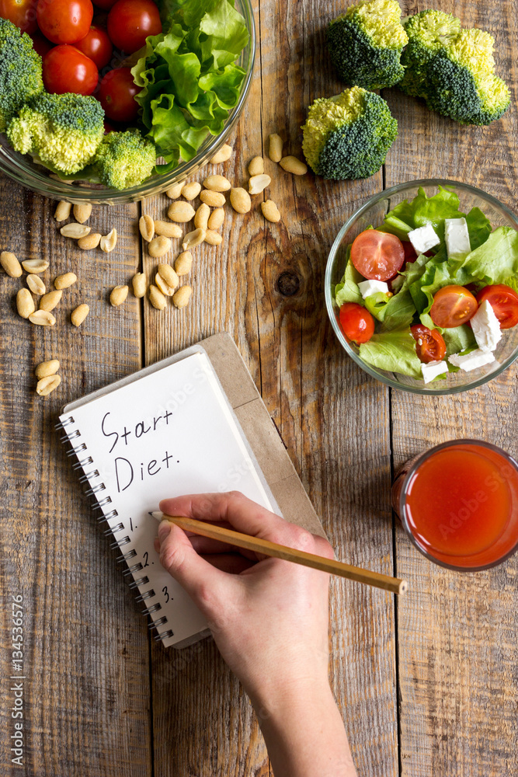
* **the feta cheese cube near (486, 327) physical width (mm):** 15
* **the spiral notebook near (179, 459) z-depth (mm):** 473
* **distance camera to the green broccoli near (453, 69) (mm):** 455
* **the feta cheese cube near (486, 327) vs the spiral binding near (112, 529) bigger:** spiral binding
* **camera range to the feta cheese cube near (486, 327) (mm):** 447
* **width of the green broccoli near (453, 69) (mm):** 57
